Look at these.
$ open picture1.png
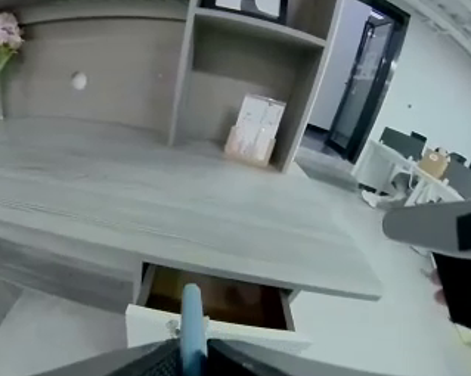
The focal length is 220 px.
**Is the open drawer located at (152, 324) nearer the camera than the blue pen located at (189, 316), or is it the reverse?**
blue pen

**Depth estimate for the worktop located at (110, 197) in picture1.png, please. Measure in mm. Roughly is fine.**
245

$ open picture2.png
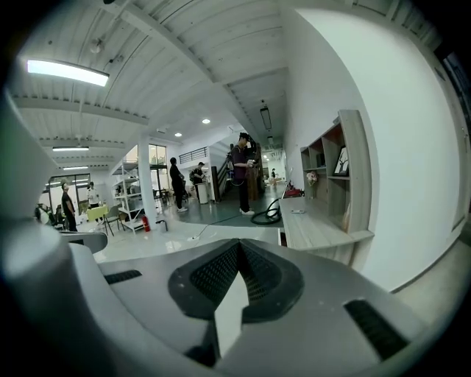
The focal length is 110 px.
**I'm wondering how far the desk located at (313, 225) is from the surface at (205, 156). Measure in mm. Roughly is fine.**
4565

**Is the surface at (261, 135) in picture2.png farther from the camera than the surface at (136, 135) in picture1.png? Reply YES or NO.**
YES

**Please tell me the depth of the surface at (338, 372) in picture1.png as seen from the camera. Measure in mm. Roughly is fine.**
59

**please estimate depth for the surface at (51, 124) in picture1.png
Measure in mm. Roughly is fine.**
456

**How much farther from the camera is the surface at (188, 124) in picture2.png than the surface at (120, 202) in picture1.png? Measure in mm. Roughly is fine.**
3184

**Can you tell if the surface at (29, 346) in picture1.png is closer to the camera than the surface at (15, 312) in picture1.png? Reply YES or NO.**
YES

